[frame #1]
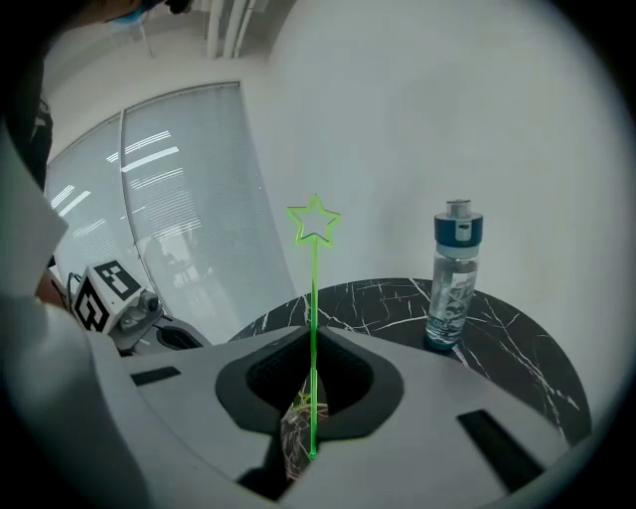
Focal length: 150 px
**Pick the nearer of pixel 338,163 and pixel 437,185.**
pixel 437,185

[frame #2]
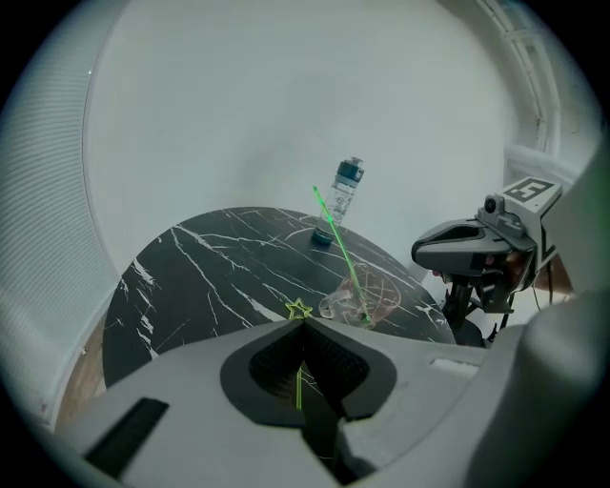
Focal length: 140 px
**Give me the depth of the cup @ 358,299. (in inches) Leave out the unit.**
7.1

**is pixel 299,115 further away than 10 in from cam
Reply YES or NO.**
YES

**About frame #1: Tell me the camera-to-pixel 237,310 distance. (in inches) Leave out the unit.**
45.7

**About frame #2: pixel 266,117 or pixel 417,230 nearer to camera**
pixel 266,117

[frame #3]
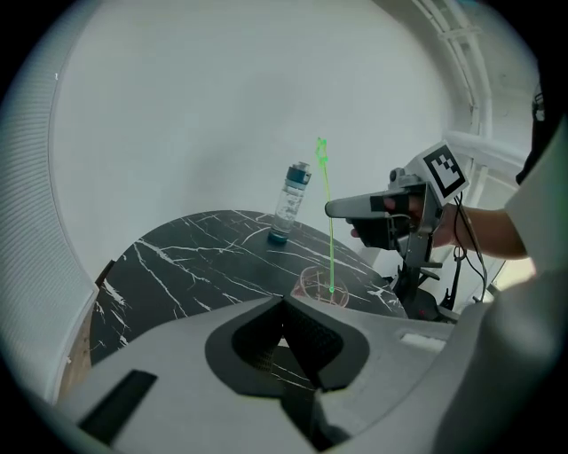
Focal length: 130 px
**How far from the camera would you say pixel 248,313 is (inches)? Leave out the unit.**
2.9

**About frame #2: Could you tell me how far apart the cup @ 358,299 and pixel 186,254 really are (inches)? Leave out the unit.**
12.3

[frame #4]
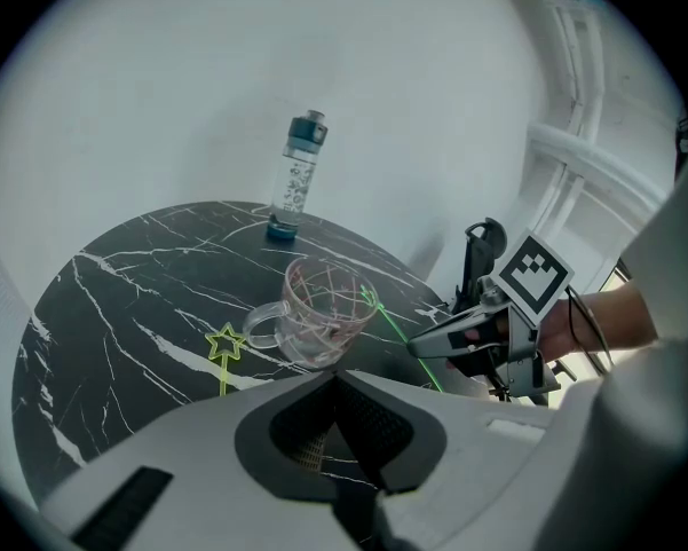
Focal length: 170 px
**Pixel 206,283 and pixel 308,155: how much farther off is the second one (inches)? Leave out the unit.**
3.5

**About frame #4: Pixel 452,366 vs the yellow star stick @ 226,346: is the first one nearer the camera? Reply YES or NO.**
NO

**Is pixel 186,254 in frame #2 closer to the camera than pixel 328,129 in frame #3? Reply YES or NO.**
YES

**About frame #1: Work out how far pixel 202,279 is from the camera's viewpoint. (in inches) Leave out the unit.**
39.4

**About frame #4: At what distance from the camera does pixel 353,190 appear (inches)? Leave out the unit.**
28.3

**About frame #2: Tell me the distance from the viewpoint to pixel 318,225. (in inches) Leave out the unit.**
17.4

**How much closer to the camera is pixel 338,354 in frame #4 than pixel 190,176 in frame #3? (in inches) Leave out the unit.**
14.8

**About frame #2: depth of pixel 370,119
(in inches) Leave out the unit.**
20.3

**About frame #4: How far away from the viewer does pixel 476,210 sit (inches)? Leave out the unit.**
44.2

